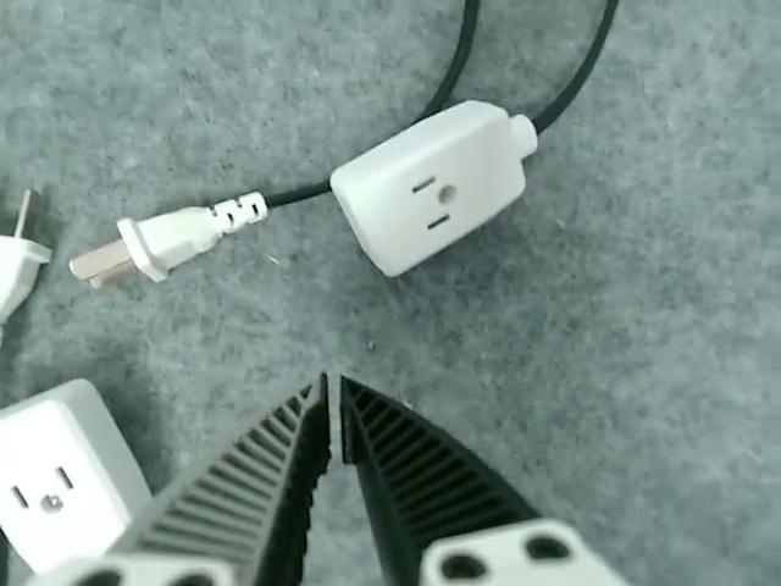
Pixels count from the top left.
To fit around the white plug at (x=435, y=182), the fingers should spread 3 centimetres.
The span of the white plug at (x=435, y=182) along its longest direction is 6 centimetres.
